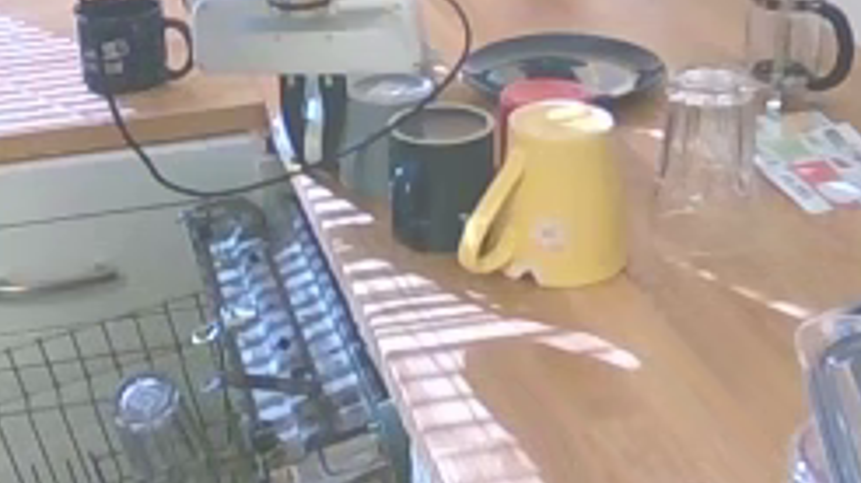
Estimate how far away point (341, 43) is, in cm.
114.2
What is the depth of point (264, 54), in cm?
116.2
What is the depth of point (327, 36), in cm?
114.2
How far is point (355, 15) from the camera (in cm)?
113.0
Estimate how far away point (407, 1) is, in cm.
110.8
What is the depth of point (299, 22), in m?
1.144
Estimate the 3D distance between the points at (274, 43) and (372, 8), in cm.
9.2
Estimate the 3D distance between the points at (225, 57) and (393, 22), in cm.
15.1
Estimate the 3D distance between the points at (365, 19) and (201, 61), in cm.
15.1
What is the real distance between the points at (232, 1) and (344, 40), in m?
0.099
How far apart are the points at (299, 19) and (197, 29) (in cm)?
9.0
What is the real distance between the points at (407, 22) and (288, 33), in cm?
10.3
